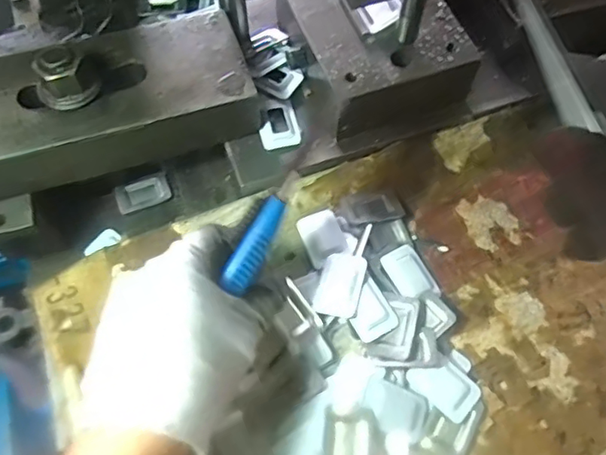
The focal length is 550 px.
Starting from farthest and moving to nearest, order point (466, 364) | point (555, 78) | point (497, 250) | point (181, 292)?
point (497, 250), point (466, 364), point (555, 78), point (181, 292)

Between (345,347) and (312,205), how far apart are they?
96mm

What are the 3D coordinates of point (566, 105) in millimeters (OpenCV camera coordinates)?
(141, -65, 294)

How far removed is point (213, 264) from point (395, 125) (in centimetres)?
16.9

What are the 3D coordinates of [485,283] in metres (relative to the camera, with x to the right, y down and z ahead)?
(0.118, 0.036, 0.356)

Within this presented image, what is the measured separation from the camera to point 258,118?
0.382 m

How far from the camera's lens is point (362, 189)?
378 millimetres

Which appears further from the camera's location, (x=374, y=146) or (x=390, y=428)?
(x=374, y=146)

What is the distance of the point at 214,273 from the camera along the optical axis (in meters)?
0.281

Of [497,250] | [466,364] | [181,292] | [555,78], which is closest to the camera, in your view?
[181,292]

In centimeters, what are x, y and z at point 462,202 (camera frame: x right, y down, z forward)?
(11.0, -1.7, 38.0)

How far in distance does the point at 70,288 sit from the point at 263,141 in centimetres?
15.5

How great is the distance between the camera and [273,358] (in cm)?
31.3

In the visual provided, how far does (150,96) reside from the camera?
34.1cm

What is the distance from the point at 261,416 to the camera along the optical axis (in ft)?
1.007

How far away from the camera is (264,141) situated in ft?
1.227

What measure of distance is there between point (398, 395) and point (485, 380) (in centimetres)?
5.8

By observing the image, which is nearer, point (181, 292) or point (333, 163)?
point (181, 292)

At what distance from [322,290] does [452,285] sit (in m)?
0.085

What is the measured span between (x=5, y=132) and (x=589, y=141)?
0.322m

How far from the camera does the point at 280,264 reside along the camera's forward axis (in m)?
0.365

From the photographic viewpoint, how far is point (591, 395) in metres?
0.329
